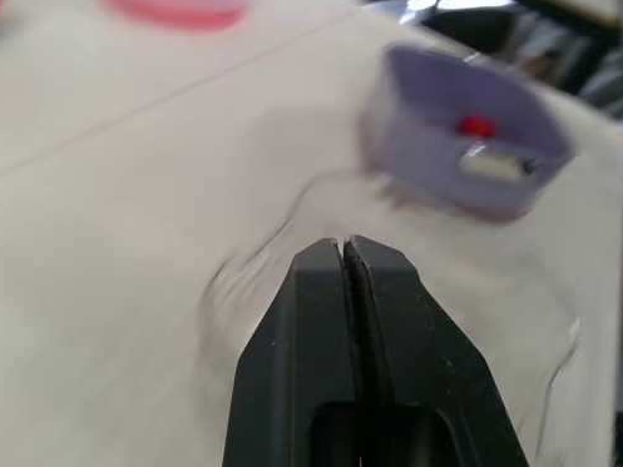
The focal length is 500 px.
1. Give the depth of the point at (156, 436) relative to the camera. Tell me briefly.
The point at (156, 436) sits about 8.4 inches away.
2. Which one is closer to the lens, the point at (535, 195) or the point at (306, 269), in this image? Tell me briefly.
The nearer one is the point at (306, 269).
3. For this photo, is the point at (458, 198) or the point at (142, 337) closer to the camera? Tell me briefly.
I'd say the point at (142, 337).
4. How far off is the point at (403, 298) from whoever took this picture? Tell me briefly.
Depth: 2.8 inches.
